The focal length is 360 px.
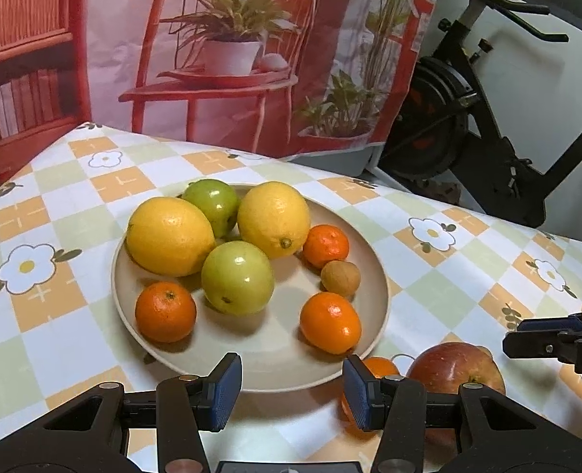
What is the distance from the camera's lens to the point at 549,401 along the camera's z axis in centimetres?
22.9

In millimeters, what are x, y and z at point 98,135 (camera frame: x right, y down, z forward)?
(-256, -142, 424)

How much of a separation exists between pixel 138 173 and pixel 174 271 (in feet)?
0.594

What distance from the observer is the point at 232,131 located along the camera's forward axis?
87.2 centimetres

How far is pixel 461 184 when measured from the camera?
54.17 inches

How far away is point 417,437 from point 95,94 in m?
0.723

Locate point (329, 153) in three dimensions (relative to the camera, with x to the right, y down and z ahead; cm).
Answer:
(12.5, -27.5, 117.5)

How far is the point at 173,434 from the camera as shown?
0.068m

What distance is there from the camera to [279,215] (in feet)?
0.839

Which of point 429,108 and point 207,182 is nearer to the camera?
point 207,182

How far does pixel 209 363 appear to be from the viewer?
0.209 meters

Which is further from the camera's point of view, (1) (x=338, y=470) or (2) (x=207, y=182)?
(2) (x=207, y=182)

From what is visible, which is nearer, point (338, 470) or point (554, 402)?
point (338, 470)

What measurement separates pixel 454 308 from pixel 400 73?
105.6cm

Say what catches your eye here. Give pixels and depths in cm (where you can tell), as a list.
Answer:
- loose orange (382, 369)
- apple (453, 369): 17.6 cm

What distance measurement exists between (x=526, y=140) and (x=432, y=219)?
1.173 meters

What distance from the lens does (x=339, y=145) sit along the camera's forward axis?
1176 mm

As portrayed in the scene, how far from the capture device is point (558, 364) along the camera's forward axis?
262 mm
